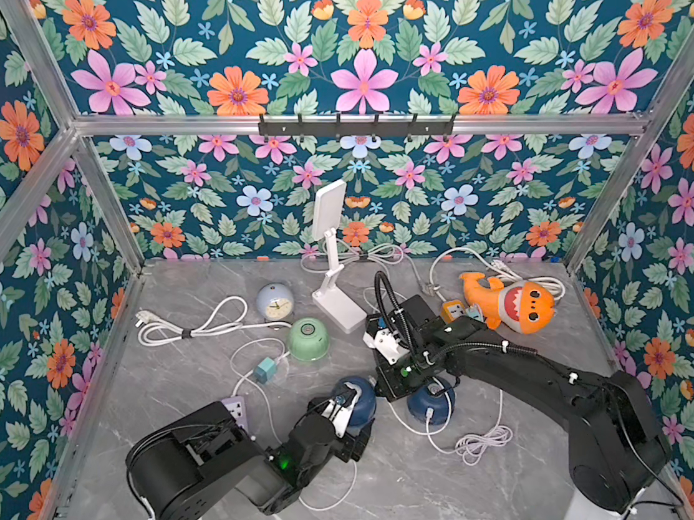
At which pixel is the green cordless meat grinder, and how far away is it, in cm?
(308, 338), 94.5 cm
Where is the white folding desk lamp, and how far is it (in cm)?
(328, 202), 86.7 cm
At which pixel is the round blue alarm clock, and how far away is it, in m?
(275, 301), 1.042 m
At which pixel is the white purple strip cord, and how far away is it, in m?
(229, 315), 1.116 m
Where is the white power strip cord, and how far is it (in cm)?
(501, 269), 117.9 cm
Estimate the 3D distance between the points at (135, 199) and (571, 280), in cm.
116.5
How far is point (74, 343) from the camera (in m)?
0.999
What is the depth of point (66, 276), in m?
0.970
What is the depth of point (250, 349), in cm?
105.8
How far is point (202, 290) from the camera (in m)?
1.164
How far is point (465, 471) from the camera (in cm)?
88.1
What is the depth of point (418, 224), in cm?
118.0
